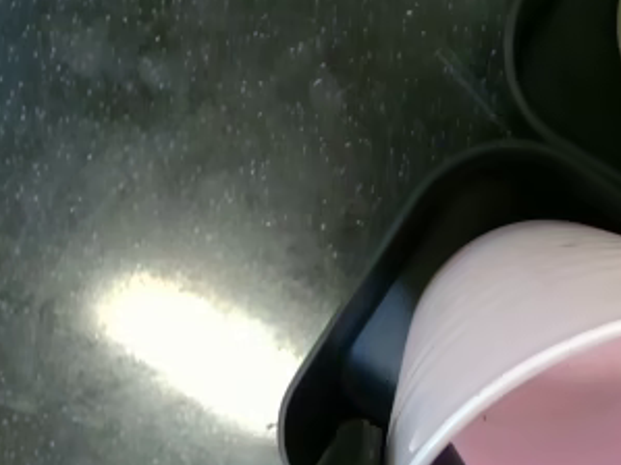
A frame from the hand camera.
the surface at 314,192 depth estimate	176 millimetres
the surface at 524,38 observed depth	159 millimetres
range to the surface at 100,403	188 millimetres
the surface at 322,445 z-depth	179 millimetres
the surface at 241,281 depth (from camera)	180 millimetres
